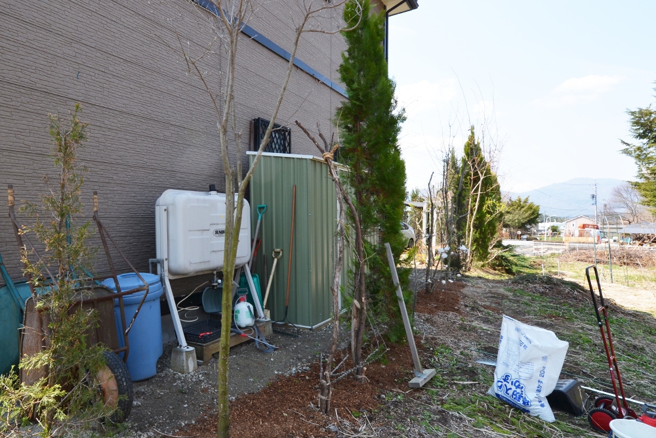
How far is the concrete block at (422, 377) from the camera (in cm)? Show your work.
Endpoints: (411, 387), (433, 368)
Real span ~ 29.8 cm
Span in pixels = sqrt((433 - 411)**2 + (387 - 368)**2) = 29 px
Focal length ~ 390 px
Depth = focal length * real span / span in pixels = 390 * 29.8 / 29 = 400.8 cm
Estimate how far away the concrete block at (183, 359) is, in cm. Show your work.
Endpoints: (183, 346), (183, 373)
Real span ~ 27.9 cm
Span in pixels = 373 - 346 = 27 px
Depth = focal length * real span / span in pixels = 390 * 27.9 / 27 = 403.0 cm
